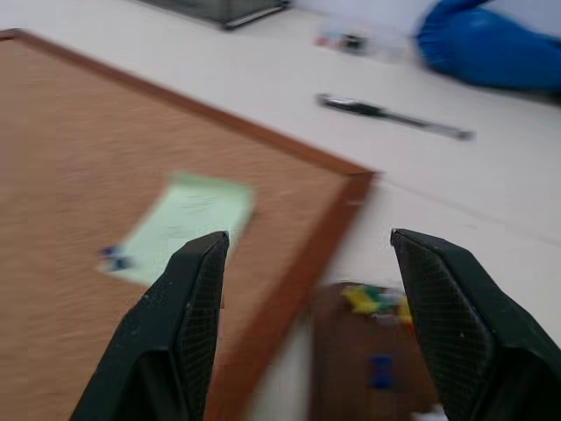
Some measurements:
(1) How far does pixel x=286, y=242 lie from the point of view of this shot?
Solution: 0.187 m
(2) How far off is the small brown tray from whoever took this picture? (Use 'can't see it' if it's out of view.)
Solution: 0.141 m
